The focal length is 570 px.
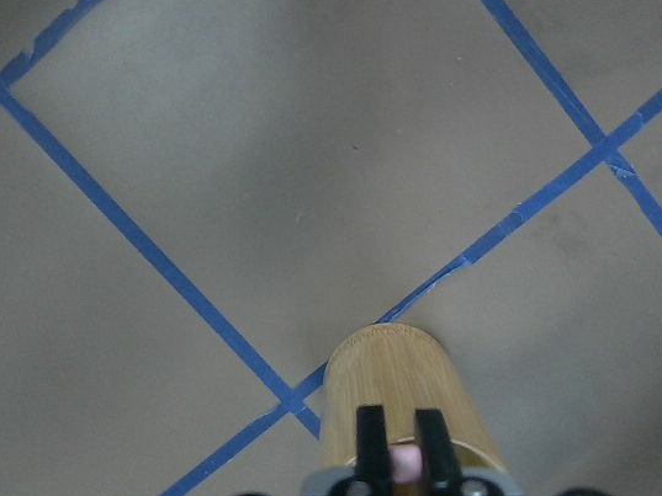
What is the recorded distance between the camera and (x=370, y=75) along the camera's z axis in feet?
1.037

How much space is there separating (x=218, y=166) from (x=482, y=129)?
151 millimetres

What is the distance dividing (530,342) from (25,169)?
1.020 ft

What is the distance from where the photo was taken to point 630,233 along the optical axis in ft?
1.085

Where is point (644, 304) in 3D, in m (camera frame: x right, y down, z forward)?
(0.189, 0.034, 0.339)

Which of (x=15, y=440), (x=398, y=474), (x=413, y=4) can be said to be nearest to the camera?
(x=398, y=474)

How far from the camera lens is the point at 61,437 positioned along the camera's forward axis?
0.360 meters

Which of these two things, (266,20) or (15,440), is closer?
(266,20)

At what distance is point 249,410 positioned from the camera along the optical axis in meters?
0.355

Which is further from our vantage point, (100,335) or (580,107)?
(100,335)

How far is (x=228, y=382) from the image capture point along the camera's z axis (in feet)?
1.154

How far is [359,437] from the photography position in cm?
14.1

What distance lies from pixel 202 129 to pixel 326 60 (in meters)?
0.079

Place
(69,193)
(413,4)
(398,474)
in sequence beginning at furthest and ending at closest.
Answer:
(69,193) → (413,4) → (398,474)

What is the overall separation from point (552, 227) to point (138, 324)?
0.251 metres

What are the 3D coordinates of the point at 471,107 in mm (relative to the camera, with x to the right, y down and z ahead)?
(79, -79, 319)

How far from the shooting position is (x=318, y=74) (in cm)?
31.7

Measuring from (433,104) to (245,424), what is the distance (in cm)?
22.2

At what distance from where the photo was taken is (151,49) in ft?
1.037

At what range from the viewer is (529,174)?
12.80 inches

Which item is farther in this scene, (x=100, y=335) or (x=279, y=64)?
(x=100, y=335)

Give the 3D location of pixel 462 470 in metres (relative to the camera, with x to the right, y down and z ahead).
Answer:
(0.029, 0.049, 0.126)

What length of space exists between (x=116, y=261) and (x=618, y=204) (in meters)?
0.294
